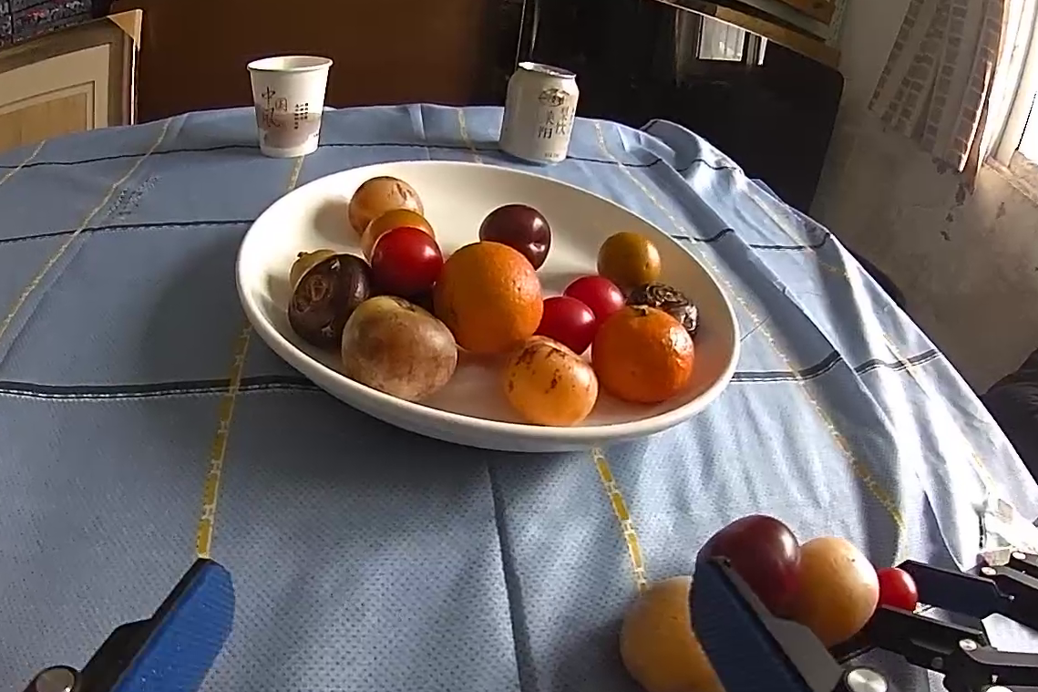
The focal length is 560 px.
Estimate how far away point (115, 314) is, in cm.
26.1
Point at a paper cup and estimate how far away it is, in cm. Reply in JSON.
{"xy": [288, 86], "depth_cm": 39.2}
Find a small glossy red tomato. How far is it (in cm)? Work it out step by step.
Pixel: (405, 254)
Edges: (372, 256), (441, 266)
Size in the image = sqrt((441 - 372)^2 + (266 - 256)^2) = 70 px
Actual size: about 3.0 cm
Distance from the camera = focal length * actual size / size in the image = 560 * 3.0 / 70 = 24.0 cm
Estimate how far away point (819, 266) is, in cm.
41.7
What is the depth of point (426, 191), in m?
0.355
